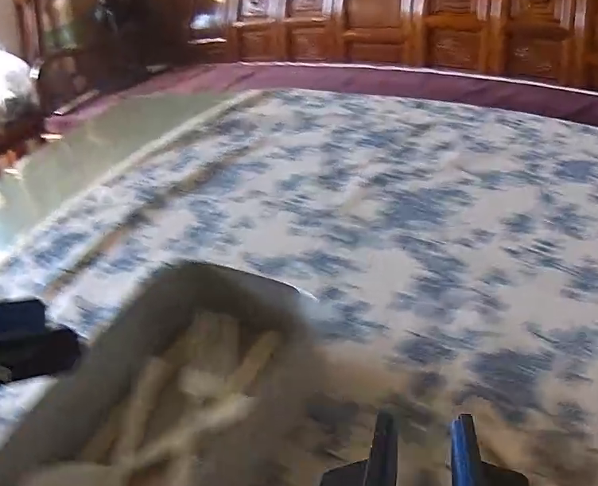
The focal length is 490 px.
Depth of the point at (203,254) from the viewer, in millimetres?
approx. 429 millimetres

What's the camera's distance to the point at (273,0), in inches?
approx. 60.2 inches

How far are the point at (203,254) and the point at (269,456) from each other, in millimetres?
approx. 224 millimetres

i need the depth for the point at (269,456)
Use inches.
approx. 9.5 inches

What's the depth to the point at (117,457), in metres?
approx. 0.263 metres

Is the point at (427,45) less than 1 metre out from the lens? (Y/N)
N

